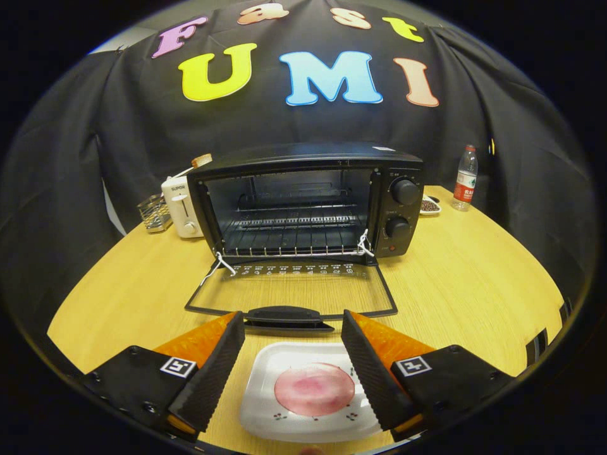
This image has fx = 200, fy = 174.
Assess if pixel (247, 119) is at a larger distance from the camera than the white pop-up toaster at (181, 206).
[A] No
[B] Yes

[B] Yes

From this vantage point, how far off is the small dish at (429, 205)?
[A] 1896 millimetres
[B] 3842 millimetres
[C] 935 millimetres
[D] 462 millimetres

[D] 462 millimetres

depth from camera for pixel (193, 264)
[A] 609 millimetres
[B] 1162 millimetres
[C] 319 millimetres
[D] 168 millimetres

[C] 319 millimetres

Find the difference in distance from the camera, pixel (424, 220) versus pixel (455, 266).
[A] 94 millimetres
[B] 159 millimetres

[B] 159 millimetres

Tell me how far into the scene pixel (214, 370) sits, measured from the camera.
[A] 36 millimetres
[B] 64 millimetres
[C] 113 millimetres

[B] 64 millimetres

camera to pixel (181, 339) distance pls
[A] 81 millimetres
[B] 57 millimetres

[A] 81 millimetres

